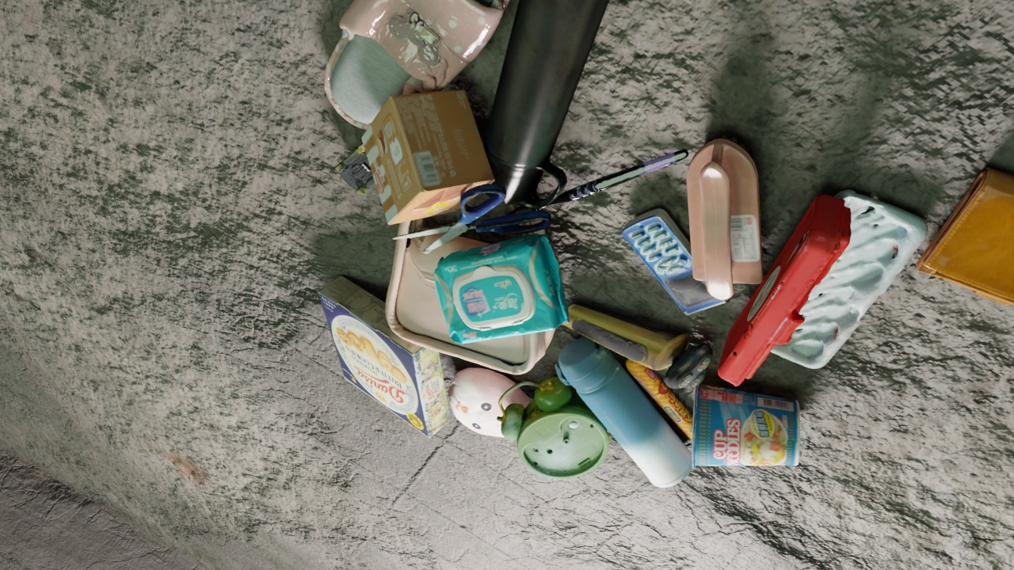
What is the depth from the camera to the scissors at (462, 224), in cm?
70.7
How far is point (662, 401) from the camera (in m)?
0.859
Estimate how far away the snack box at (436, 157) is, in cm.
68.5
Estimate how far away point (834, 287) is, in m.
0.601
